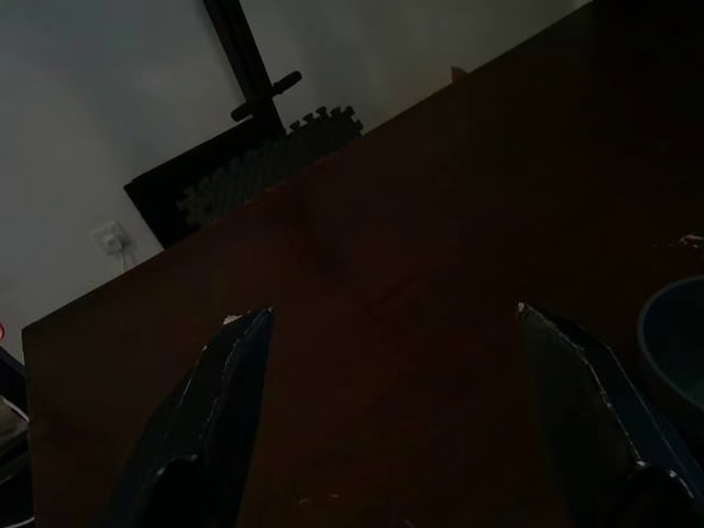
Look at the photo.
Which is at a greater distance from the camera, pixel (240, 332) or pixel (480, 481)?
pixel (480, 481)
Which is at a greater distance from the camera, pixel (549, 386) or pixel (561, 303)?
pixel (561, 303)
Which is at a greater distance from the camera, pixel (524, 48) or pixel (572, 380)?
pixel (524, 48)
